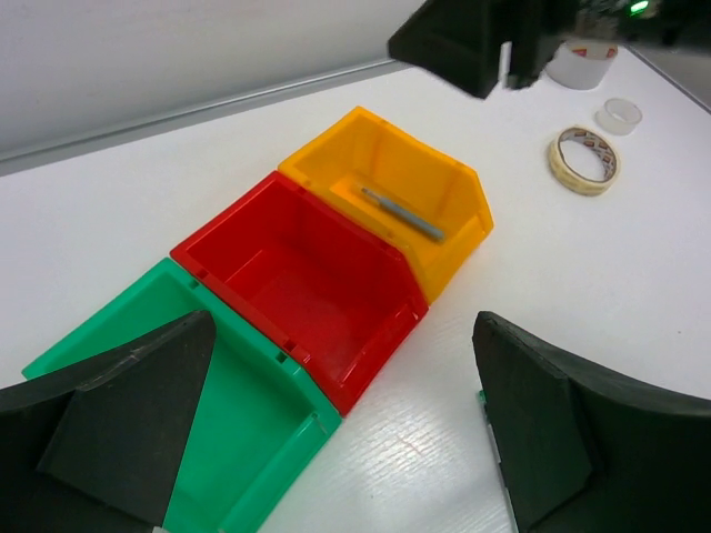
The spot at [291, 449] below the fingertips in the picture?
yes
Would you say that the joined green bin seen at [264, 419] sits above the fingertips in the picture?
no
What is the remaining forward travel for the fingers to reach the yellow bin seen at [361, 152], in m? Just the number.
0.30
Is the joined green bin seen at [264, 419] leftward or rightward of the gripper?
left
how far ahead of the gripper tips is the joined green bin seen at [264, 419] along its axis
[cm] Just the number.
5
